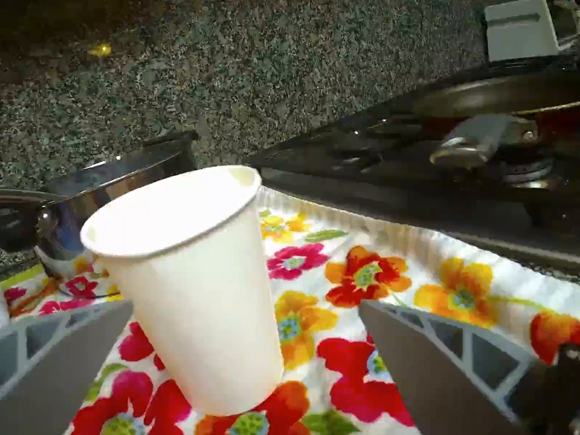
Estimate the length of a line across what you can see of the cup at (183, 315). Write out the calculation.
True size ~ 12.1 cm
Edge pixels: (167, 178), (195, 411)
Apparent size = sqrt((195 - 167)**2 + (411 - 178)**2) = 235 px
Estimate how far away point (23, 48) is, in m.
0.463
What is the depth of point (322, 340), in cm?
19.8
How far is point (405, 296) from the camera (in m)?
0.210
